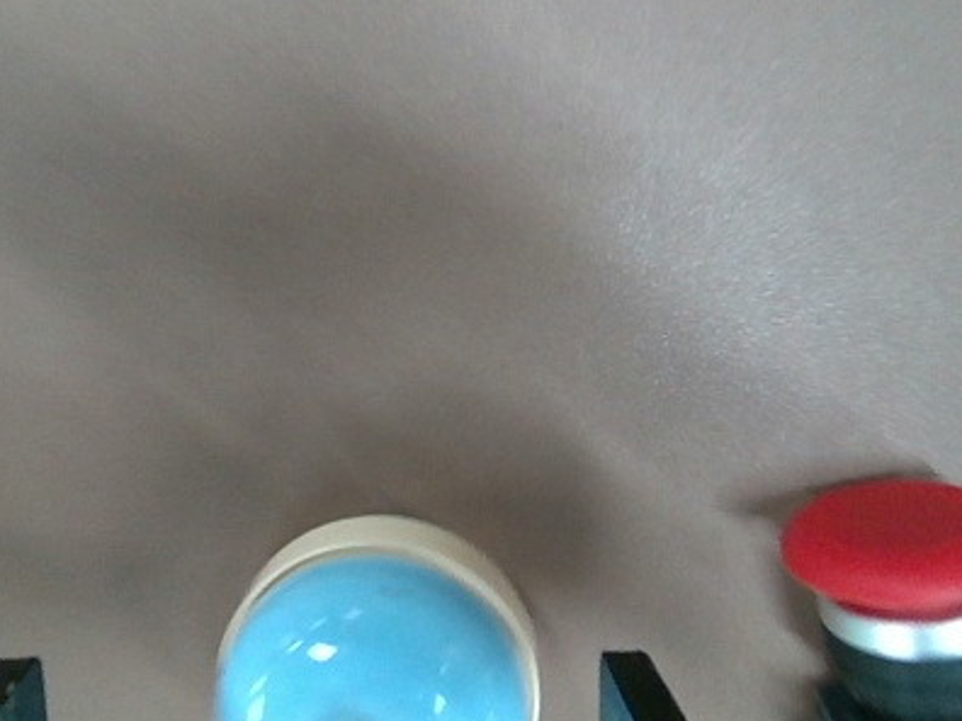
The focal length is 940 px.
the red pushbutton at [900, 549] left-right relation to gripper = right
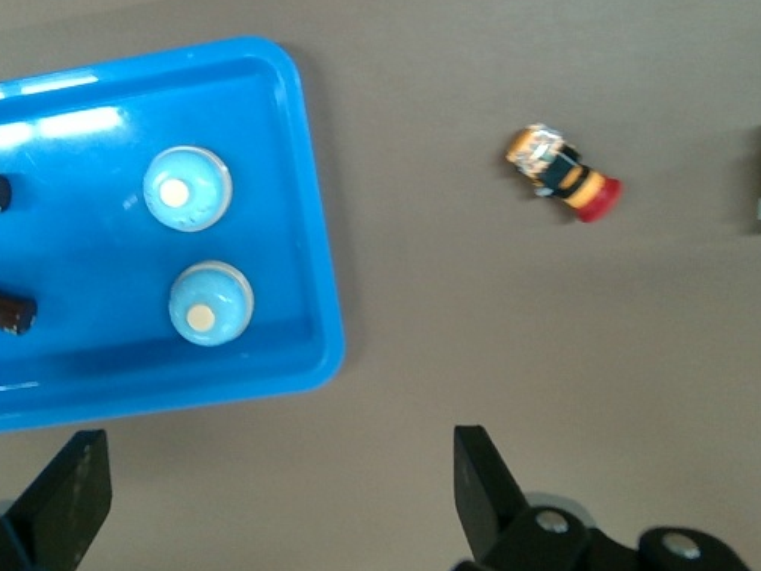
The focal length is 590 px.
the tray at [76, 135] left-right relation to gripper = left
